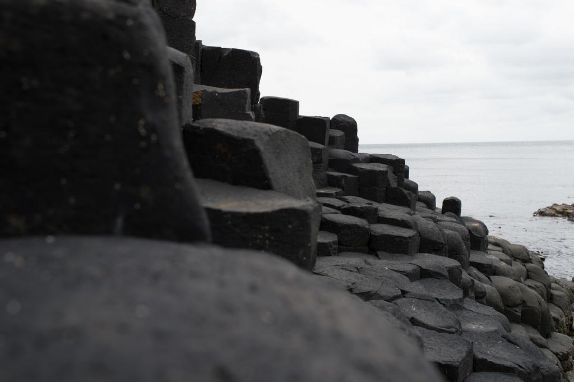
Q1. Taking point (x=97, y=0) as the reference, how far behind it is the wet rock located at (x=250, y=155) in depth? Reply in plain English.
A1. In this image, the wet rock located at (x=250, y=155) is behind point (x=97, y=0) by roughly 0.69 m.

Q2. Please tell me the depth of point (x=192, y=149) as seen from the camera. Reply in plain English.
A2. Looking through the camera, point (x=192, y=149) is about 2.58 m away.

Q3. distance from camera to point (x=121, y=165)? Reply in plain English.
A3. Point (x=121, y=165) sits 1.84 m from the camera.

